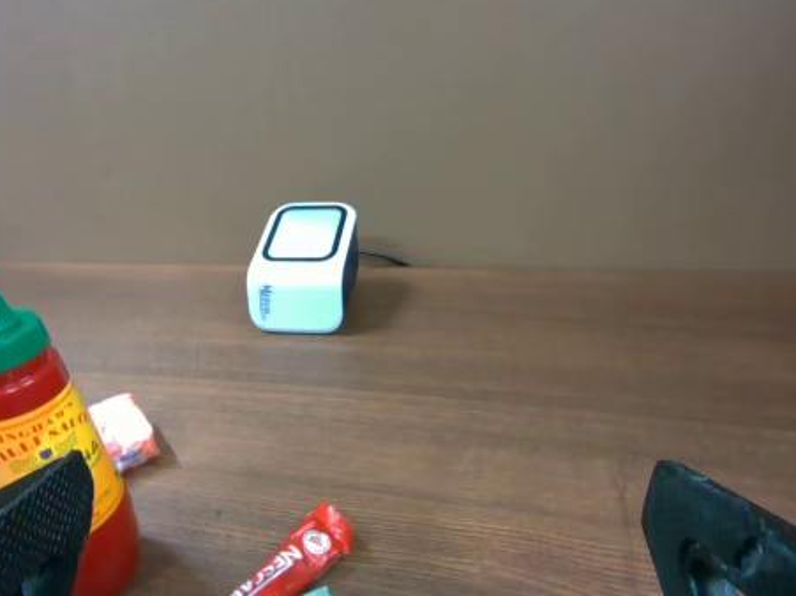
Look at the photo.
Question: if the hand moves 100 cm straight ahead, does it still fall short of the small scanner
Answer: Nope.

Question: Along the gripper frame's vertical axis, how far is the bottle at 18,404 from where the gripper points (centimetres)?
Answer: down 7.7

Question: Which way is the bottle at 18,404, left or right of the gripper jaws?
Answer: left

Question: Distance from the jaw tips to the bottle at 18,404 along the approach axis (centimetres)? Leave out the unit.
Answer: 12.2

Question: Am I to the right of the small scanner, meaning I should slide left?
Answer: Yep.

